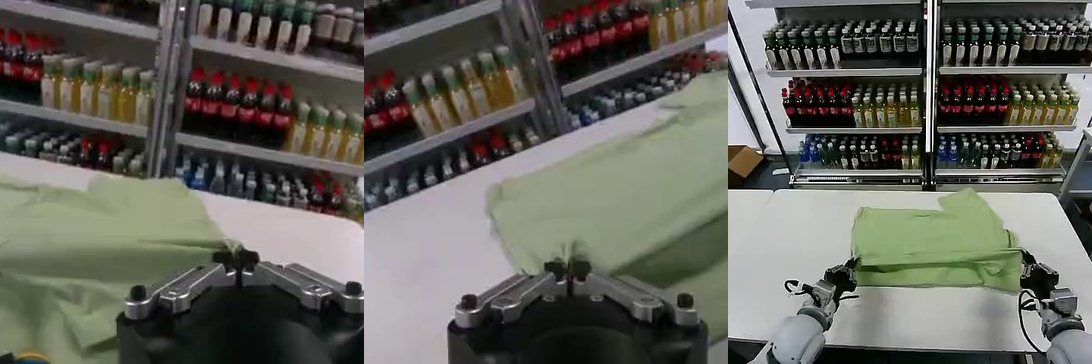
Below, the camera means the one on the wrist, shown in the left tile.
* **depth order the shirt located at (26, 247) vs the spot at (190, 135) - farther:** the spot at (190, 135)
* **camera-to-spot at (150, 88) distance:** 4.2 feet
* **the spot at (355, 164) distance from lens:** 4.1 feet
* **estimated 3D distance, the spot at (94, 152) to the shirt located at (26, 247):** 3.6 feet
